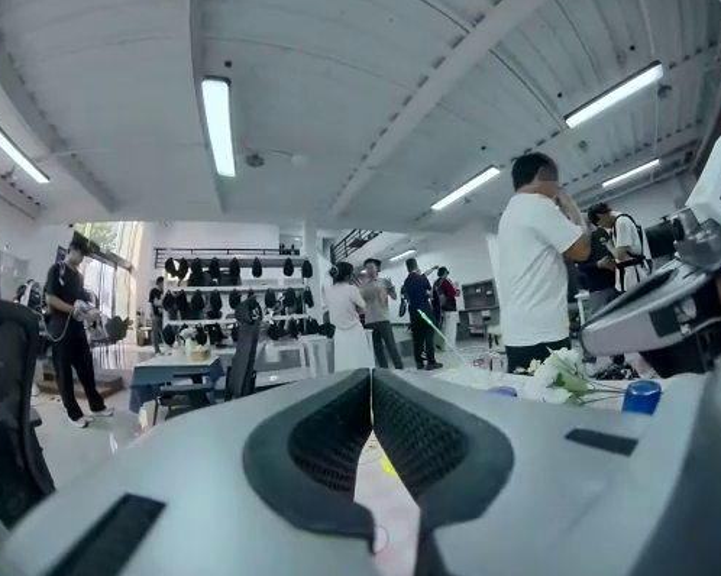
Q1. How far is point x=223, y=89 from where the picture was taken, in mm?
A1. Depth: 1003 mm.

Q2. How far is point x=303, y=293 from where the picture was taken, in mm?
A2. Depth: 3040 mm.

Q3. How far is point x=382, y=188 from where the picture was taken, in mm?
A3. Depth: 3361 mm.

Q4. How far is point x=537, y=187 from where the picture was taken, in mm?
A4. Depth: 780 mm.

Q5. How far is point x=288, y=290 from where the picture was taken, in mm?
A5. Depth: 2871 mm.

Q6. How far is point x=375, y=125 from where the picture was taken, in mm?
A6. Depth: 1977 mm.

